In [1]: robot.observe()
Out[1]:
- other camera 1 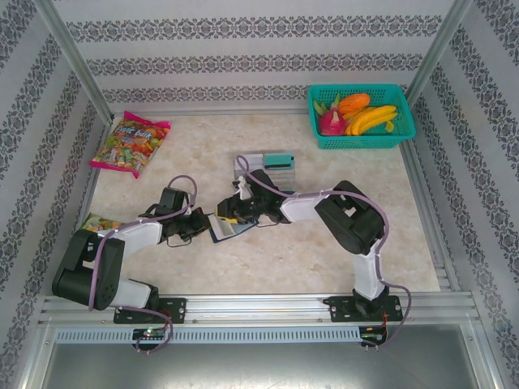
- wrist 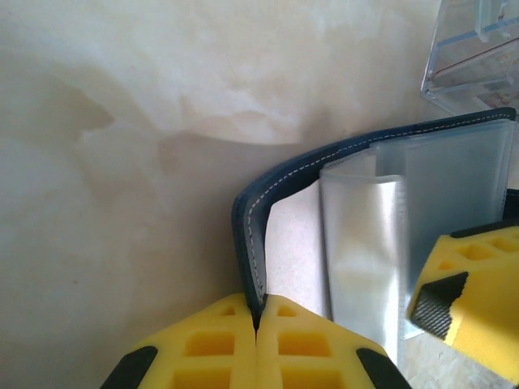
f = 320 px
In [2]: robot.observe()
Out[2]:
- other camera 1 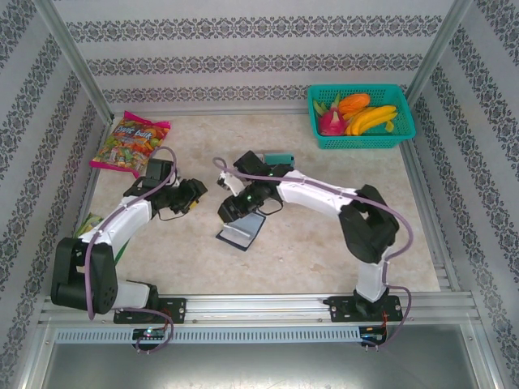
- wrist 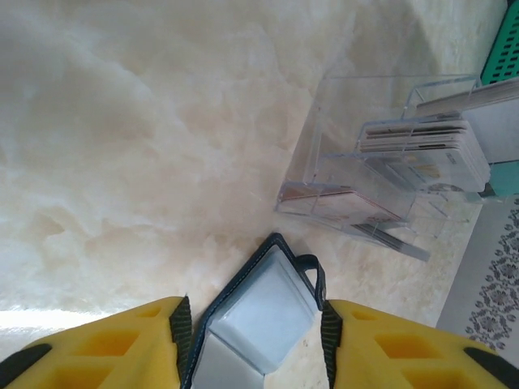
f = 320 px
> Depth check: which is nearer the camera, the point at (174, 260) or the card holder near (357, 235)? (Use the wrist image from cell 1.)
the point at (174, 260)
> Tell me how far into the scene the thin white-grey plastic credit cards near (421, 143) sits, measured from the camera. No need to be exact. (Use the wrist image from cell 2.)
17 cm
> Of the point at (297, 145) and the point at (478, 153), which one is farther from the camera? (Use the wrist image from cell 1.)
the point at (478, 153)
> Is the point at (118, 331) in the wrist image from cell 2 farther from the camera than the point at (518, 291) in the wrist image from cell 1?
no
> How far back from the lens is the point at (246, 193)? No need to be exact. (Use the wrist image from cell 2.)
21 cm
